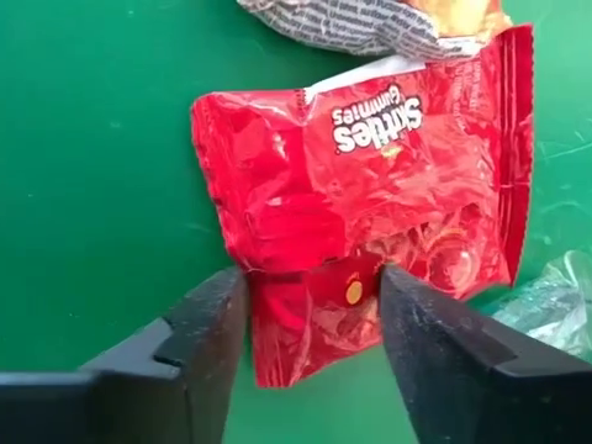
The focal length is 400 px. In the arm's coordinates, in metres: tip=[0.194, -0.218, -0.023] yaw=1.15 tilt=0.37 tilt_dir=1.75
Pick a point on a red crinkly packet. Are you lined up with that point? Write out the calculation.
Red crinkly packet: at (368, 211)
Where the gripper would land: (318, 287)
Offset right in the image: about 0.004 m
Offset up in the image: about 0.024 m
Image right, in the arm's axes = (cos(yaw), sin(yaw)) = (cos(1.15), sin(1.15)) = (0.408, 0.913)
Image up, in the arm's axes = (-sin(yaw), cos(yaw)) = (-0.913, 0.408)
Move = offset right * image right + offset up * image up = 0.004 * (0.408, 0.913) + 0.024 * (-0.913, 0.408) = (-0.020, 0.013) m
Goal = tip + move = (0.194, -0.218) + (-0.020, 0.013) = (0.174, -0.205) m
Length of the move = sqrt((-0.020)^2 + 0.013^2) = 0.024 m
Lined up (within 0.02 m)? 0.024 >= 0.02, so no
